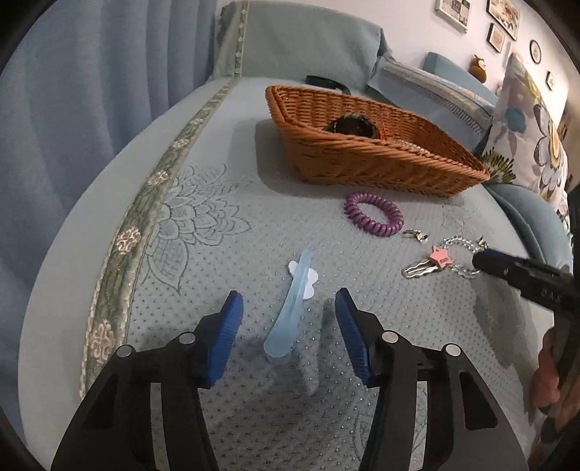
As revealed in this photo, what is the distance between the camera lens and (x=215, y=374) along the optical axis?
2.54 inches

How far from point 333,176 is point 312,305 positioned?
4.94 inches

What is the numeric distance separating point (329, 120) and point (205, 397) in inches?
13.71

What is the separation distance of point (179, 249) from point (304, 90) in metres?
0.27

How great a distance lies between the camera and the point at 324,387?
0.326 feet

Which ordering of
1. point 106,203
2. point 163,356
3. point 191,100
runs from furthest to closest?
1. point 191,100
2. point 106,203
3. point 163,356

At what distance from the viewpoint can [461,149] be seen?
0.24m

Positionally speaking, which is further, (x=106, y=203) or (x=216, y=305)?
(x=106, y=203)

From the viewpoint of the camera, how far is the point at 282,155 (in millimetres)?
246

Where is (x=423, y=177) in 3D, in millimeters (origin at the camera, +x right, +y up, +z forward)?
(147, 68, 207)

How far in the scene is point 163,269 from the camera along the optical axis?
13.6 centimetres

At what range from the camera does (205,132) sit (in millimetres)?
283

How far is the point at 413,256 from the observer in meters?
0.17

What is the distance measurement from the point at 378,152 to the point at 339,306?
12.1 centimetres

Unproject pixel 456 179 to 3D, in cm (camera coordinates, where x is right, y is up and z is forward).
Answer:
(20.2, 7.3, 20.7)

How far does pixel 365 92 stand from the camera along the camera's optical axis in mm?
887

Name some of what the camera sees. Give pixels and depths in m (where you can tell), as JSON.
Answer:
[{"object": "floral pillow", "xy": [533, 137]}, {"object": "pale blue hair clip", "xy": [293, 301], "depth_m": 0.131}, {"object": "blue curtain", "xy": [72, 108]}]

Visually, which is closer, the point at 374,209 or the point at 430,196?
the point at 374,209
